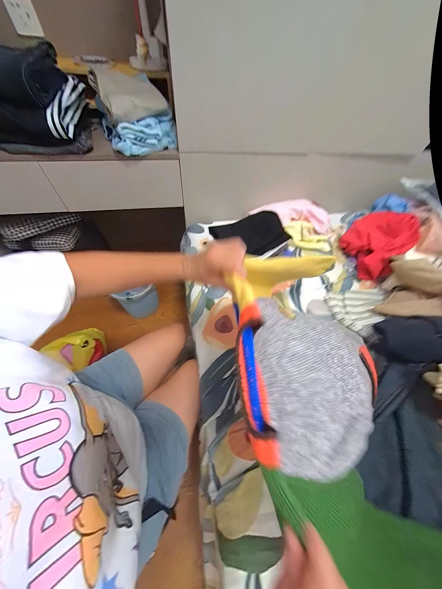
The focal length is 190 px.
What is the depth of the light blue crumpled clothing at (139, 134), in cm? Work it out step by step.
Edge pixels: (105, 136), (176, 130)
Actual span ≈ 24.7 cm
Apparent span = √((176 - 105)² + (136 - 130)²) = 71 px
Depth = focal length × actual span / apparent span = 190 × 24.7 / 71 = 66.1 cm
